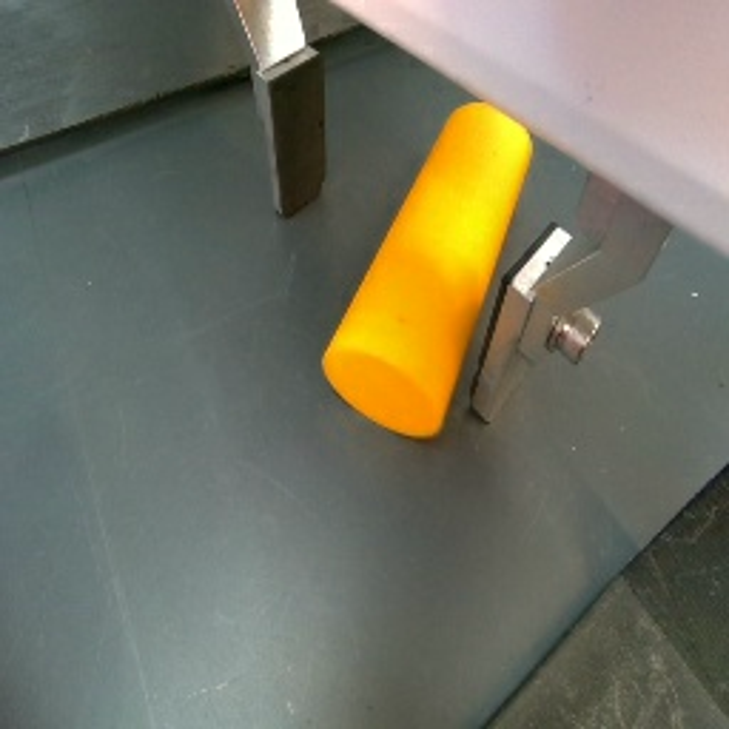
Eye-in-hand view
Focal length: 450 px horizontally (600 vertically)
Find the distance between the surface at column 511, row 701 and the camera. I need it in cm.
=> ~9.2 cm.
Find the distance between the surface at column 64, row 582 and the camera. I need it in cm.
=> ~10.6 cm.
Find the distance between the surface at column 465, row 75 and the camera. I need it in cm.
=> ~7.5 cm.
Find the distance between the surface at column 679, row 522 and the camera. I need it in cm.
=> ~9.6 cm.
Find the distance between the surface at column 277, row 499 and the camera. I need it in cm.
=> ~11.7 cm.
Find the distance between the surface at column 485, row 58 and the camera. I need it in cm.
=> ~7.1 cm.
